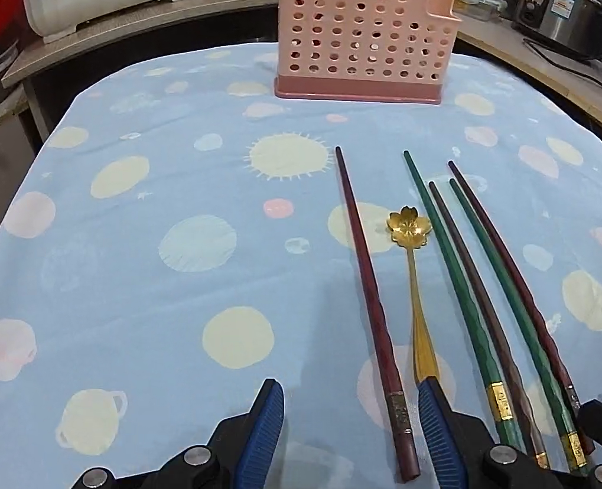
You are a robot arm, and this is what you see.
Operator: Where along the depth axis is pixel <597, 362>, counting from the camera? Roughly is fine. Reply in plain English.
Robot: The depth is 16 centimetres.
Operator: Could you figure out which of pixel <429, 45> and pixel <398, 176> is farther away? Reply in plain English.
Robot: Probably pixel <429, 45>.
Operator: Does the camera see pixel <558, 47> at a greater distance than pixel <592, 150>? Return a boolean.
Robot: true
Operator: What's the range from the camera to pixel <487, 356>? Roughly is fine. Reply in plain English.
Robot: 16 centimetres.
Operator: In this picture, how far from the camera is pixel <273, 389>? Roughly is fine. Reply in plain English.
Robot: Roughly 11 centimetres.
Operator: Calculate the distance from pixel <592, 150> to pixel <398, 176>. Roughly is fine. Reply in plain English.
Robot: I get 32 centimetres.
